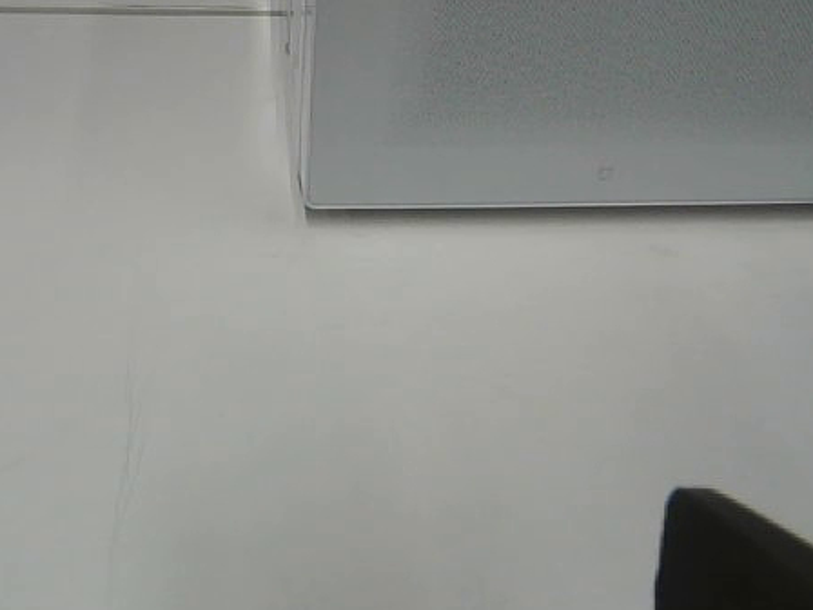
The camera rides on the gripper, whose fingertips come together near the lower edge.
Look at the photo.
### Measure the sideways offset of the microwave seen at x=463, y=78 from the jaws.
Around 0.087 m right.

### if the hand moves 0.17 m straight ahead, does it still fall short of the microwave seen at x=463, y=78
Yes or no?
yes

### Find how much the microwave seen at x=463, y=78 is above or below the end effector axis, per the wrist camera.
0.037 m up relative to the gripper axis.

